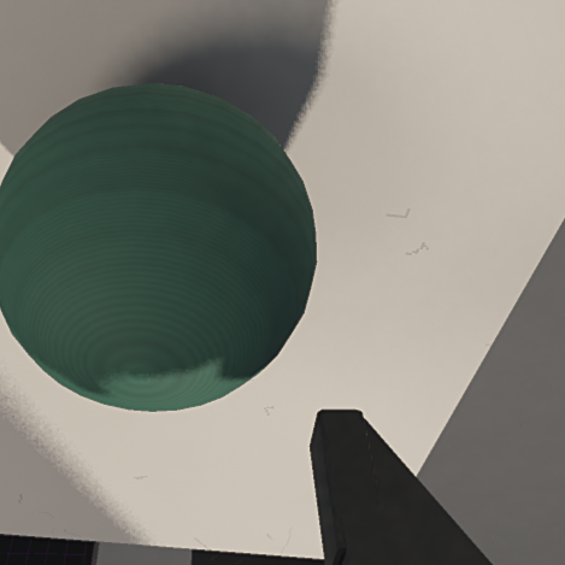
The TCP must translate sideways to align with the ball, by 7 millimetres to the right.
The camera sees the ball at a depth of 86 millimetres.
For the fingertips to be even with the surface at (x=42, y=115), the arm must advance 41 millimetres.
